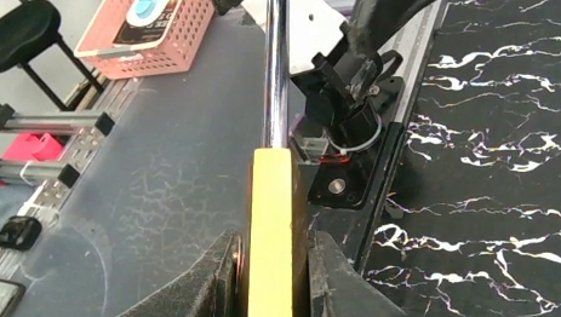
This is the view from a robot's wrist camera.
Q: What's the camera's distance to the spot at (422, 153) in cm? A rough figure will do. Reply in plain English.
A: In this image, the depth of the spot at (422, 153) is roughly 58 cm.
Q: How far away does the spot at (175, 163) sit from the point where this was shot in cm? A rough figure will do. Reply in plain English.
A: In camera coordinates, the spot at (175, 163) has a depth of 76 cm.
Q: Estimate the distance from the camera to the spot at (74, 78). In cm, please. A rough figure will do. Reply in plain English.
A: Looking through the camera, the spot at (74, 78) is about 241 cm away.
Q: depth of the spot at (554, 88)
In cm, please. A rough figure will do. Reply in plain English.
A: From where the picture was taken, the spot at (554, 88) is about 56 cm away.
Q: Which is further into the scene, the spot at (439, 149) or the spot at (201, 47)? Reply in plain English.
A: Comparing how far the spot at (439, 149) and the spot at (201, 47) are from the camera, the farther is the spot at (201, 47).
